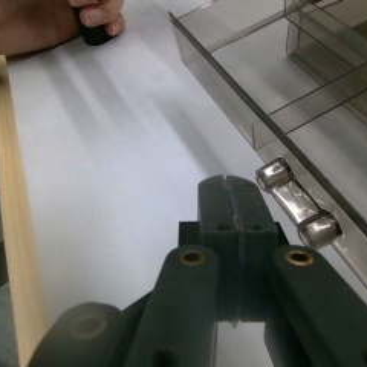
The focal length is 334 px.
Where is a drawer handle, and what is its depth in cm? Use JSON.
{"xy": [296, 205], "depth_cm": 11.2}
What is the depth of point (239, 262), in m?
0.077
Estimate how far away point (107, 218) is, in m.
0.175
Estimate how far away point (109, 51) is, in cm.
26.3
